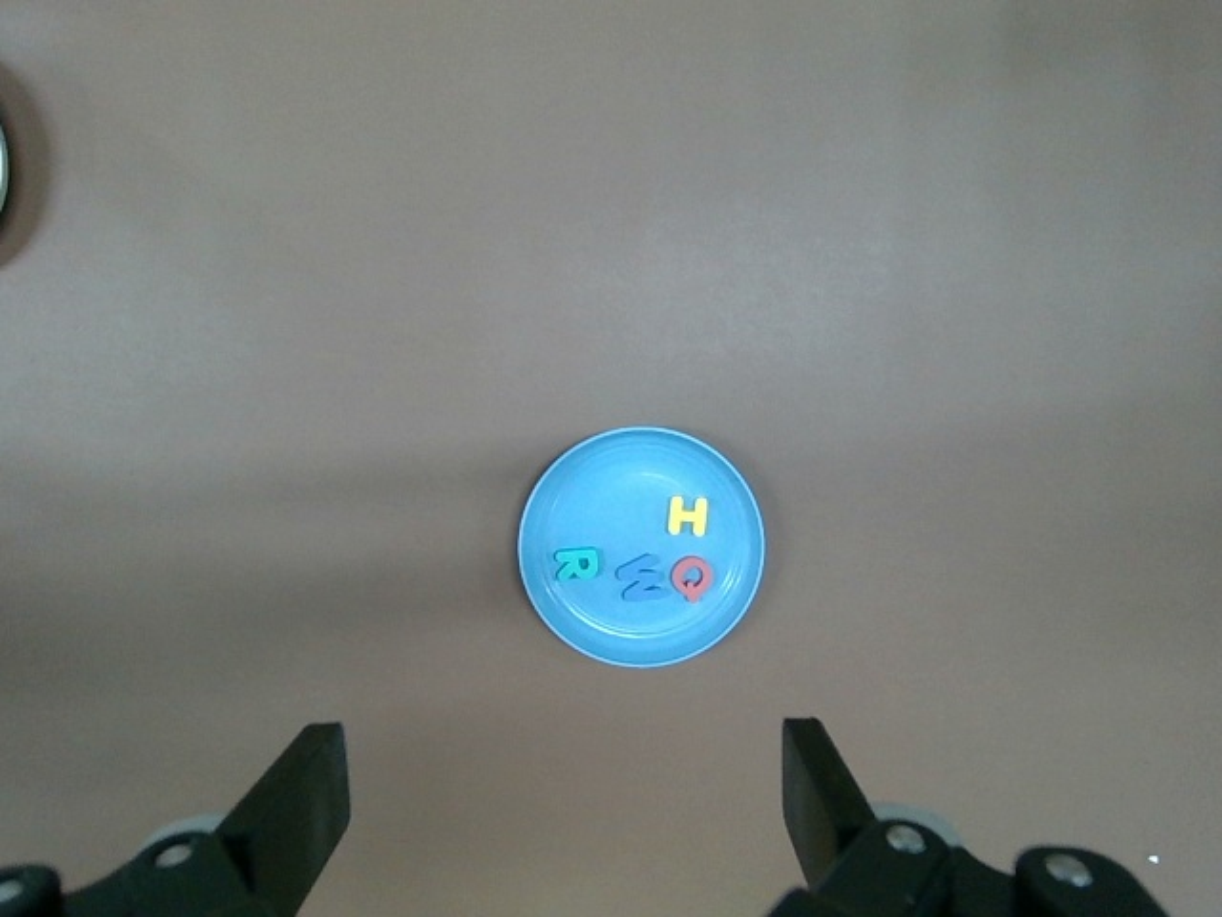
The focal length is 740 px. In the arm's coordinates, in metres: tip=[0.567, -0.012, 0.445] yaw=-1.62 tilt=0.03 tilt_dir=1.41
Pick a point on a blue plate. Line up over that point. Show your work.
Blue plate: at (642, 526)
Going straight down, the gripper lands at: (614, 473)
Gap right in the picture ≈ 0.022 m
Gap up in the picture ≈ -0.044 m
Picture right, in the arm's axes = (cos(yaw), sin(yaw)) = (cos(-1.62), sin(-1.62)) = (-0.049, -0.999)
Picture up, in the arm's axes = (-sin(yaw), cos(yaw)) = (0.999, -0.049)
Move = gap right × picture right + gap up × picture up = 0.022 × (-0.049, -0.999) + (-0.044) × (0.999, -0.049) = (-0.045, -0.020) m
Target = tip + move = (0.567, -0.012) + (-0.045, -0.020) = (0.522, -0.032) m
Length of the move = √((-0.045)² + (-0.020)²) = 0.049 m
Lined up to begin with (within 0.02 m)? 0.049 ≥ 0.02, so no
